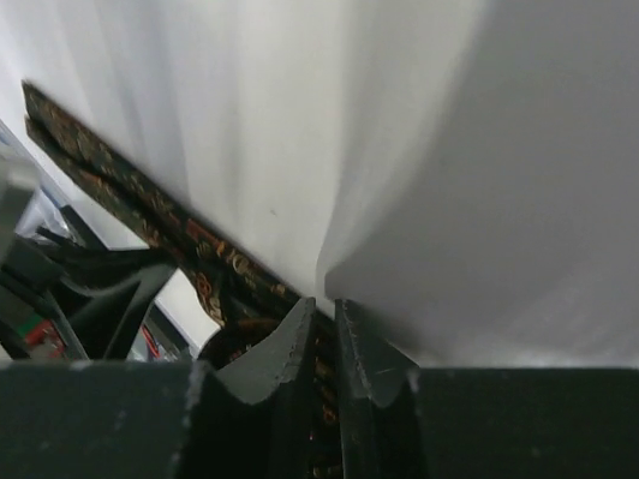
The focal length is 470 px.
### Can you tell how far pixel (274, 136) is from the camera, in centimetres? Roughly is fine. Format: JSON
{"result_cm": 12}

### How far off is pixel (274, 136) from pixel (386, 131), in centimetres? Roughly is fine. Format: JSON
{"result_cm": 4}

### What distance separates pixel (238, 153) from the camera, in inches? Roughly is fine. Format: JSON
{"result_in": 6}

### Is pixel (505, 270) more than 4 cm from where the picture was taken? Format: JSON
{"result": true}

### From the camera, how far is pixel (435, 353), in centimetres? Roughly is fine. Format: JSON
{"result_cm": 12}

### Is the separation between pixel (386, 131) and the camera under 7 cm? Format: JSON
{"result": false}

